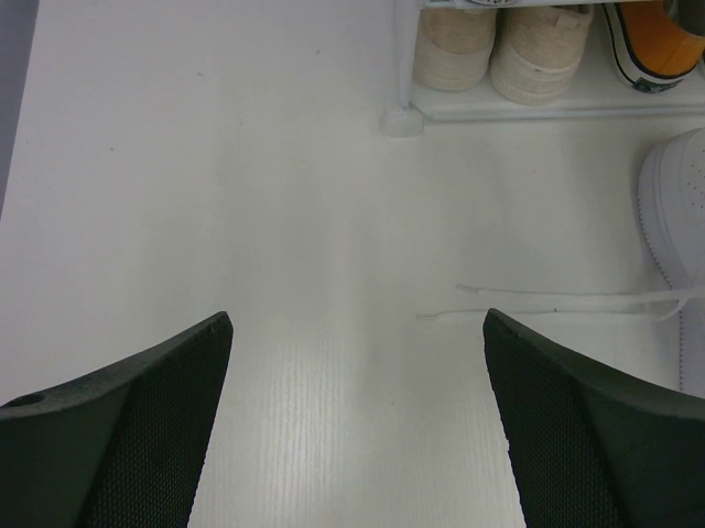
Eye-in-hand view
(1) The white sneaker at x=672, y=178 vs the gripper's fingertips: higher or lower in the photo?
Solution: In the photo, the white sneaker at x=672, y=178 appears higher than the gripper's fingertips.
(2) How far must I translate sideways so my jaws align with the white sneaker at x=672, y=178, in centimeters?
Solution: It's 27.7 cm to the right.
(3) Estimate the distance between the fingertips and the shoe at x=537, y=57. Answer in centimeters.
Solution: Around 34.8 cm to the shoe at x=537, y=57.
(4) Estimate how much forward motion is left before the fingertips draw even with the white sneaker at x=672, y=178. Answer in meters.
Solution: About 0.217 m.
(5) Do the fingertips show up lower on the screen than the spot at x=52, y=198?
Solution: Yes.
